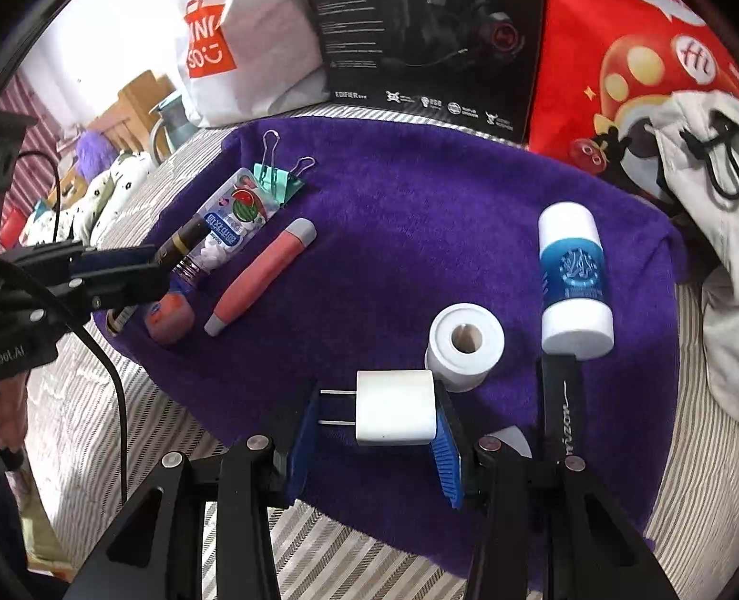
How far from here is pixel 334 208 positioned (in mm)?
187

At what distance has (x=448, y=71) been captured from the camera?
0.19 m

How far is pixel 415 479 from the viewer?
0.348 ft

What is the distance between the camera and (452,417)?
0.289 feet

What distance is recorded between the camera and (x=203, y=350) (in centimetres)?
15.1

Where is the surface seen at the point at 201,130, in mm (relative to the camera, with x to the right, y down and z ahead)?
(-258, -264, 342)

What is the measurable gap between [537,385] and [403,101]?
0.881 ft

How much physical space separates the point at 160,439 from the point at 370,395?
14.4 cm

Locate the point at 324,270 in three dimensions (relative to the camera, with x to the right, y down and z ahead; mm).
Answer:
(-25, -17, 165)

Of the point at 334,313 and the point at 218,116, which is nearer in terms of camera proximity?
the point at 334,313

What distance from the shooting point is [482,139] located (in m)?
0.16

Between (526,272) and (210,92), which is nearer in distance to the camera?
(526,272)

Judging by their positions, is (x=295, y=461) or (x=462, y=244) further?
(x=462, y=244)

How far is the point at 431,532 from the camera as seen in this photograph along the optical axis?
9.2cm

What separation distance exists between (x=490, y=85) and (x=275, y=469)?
280mm

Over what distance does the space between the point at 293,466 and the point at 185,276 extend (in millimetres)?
141

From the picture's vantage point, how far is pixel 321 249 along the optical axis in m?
0.17

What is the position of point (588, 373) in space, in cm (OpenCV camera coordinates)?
(10.9, 3.6, 11.3)

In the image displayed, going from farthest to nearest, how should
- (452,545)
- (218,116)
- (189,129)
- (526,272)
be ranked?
(189,129) > (218,116) > (526,272) > (452,545)

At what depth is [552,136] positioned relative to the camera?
172 millimetres

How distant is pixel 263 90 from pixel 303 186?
0.556ft

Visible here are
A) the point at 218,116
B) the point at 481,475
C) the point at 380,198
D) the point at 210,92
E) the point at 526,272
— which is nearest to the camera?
the point at 481,475

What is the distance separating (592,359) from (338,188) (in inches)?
7.55
